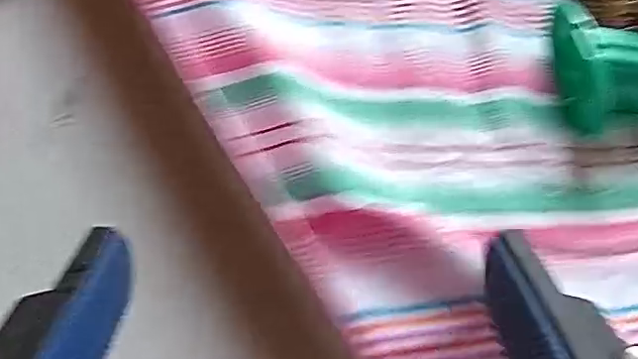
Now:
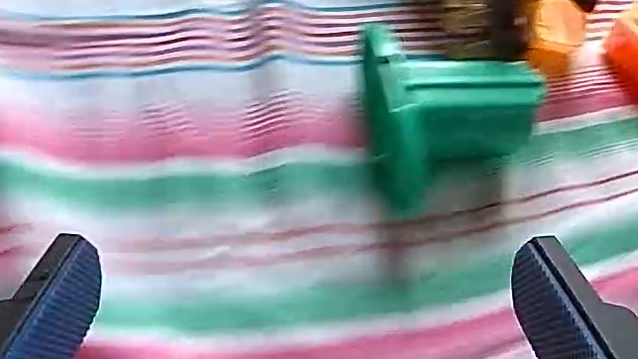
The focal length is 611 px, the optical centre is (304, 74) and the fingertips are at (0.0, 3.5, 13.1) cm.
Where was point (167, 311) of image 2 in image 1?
[424, 194]
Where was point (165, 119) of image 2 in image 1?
[405, 60]
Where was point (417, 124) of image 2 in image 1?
[606, 71]
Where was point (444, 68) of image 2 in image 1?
[621, 35]
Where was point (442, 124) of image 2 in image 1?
[618, 76]
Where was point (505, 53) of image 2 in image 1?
out of view
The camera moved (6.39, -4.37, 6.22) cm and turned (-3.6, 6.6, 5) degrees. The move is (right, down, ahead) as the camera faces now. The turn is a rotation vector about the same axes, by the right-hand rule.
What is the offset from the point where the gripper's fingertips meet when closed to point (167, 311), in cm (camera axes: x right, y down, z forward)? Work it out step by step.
Same point in image 1: (424, 194)
Lens distortion: large, but it has little effect on this depth
Corrected for the turn = (424, 194) rotated by (3.6, -6.6, -5) degrees = (360, 145)
Disparity in x = 360 - 167 = 193 px
Pixels from centre = 360 - 304 = 56 px
Depth = (focal length * move right - pixels from centre * move ahead) / disparity = (611 * 6.39 - 56 * 6.22) / 193 = (3904.29 - 348.32) / 193 = 3555.97 / 193 = 18.4 cm
Right of the camera ~ -4.4 cm
Down from the camera ~ 7.7 cm
Offset = (right, down, depth) - fingertips = (-4.4, 7.7, 18.4) - (0.0, 3.5, 13.1) = (-4.4, 4.2, 5.3) cm
Between the fingers? no
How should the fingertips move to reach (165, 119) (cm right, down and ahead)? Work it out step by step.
Same point in image 1: (405, 60)
Lens distortion: small
Corrected for the turn = (405, 60) rotated by (3.6, -6.6, -5) degrees = (331, 16)
Disparity in x = 331 - 165 = 166 px
Pixels from centre = 331 - 304 = 27 px
Depth = (focal length * move right - pixels from centre * move ahead) / disparity = (611 * 6.39 - 27 * 6.22) / 166 = (3904.29 - 167.94) / 166 = 3736.35 / 166 = 22.5 cm
Right of the camera = (x - centre x) * depth / focal length = (165 - 304) * 22.5 / 611 = -5.1 cm
Down from the camera = (y - centre y) * depth / focal length = (119 - 74) * 22.5 / 611 = 1.7 cm
Offset = (right, down, depth) - fingertips = (-5.1, 1.7, 22.5) - (0.0, 3.5, 13.1) = (-5.1, -1.8, 9.4) cm
Between the fingers? no
